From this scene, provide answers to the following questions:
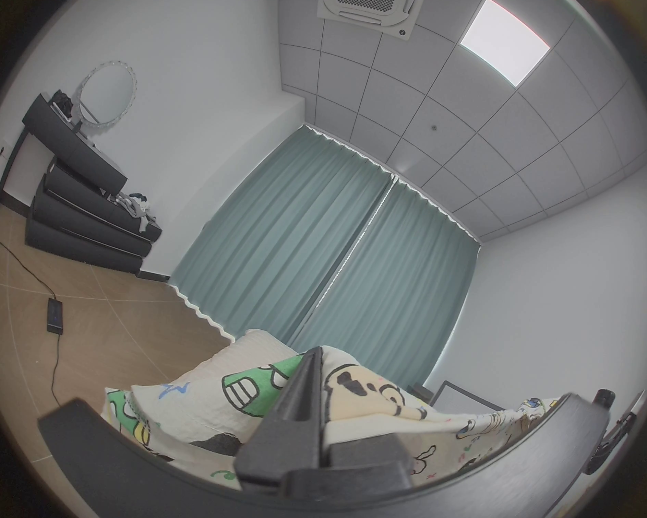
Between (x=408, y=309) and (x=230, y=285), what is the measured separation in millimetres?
2065

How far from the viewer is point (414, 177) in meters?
2.154

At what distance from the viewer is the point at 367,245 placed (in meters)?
2.032

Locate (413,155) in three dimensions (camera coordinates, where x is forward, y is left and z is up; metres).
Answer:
(1.864, -1.119, 1.281)

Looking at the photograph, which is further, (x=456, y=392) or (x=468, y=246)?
(x=468, y=246)

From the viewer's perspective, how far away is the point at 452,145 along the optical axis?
143.3 centimetres

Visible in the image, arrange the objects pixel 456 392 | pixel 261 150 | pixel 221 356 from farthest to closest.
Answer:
pixel 261 150, pixel 456 392, pixel 221 356

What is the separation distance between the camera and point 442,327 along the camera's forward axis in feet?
6.355

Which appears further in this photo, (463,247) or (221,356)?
(463,247)

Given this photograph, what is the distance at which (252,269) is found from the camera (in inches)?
74.24

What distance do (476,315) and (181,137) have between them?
12.432 feet

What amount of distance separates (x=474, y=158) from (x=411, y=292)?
5.543 ft

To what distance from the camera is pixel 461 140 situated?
1.323 metres

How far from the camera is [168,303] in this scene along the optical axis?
1.403m

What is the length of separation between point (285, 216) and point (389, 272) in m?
1.380

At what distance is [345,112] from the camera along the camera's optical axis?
1845 mm

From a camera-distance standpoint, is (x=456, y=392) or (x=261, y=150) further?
(x=261, y=150)

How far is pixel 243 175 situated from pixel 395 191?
1.999 meters

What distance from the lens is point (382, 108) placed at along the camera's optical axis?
154.7 cm

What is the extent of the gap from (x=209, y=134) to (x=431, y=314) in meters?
3.365

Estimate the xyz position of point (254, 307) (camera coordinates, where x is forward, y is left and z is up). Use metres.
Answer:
(1.812, 0.746, -0.521)

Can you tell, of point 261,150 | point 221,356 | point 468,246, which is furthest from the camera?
point 468,246

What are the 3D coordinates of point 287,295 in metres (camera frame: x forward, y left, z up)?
(1.861, 0.382, -0.387)
